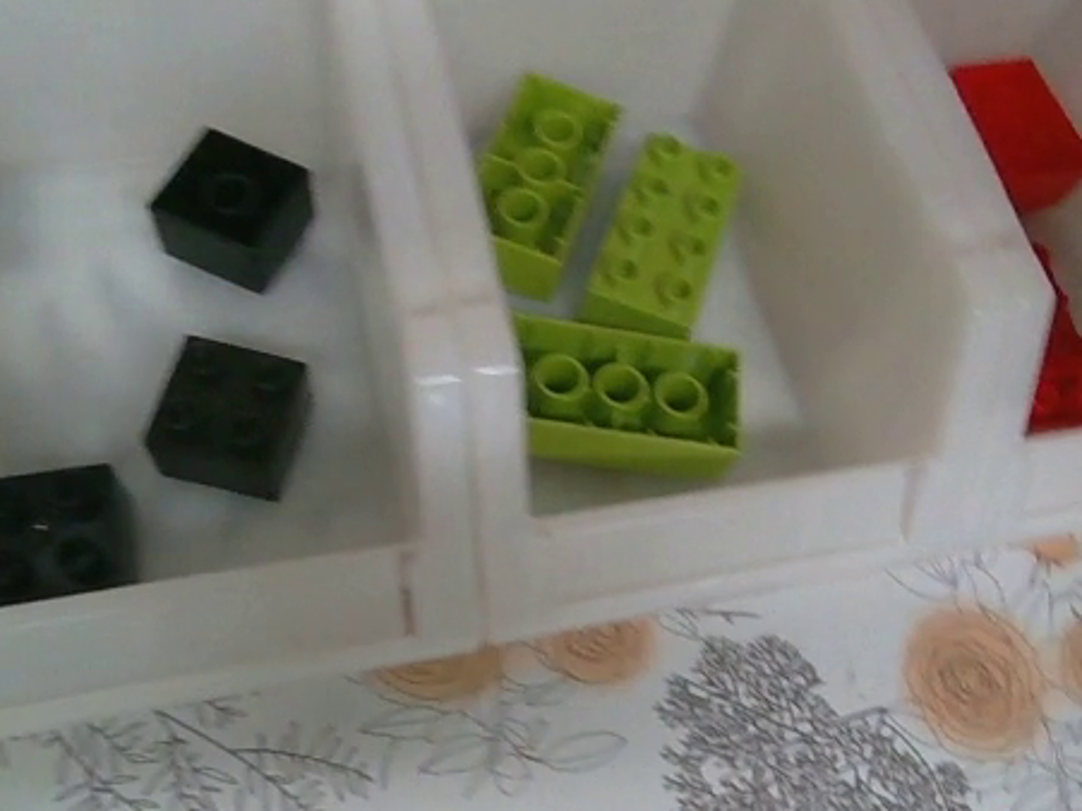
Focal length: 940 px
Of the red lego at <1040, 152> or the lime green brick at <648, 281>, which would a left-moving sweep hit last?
the lime green brick
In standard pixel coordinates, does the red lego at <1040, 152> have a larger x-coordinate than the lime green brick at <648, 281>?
yes
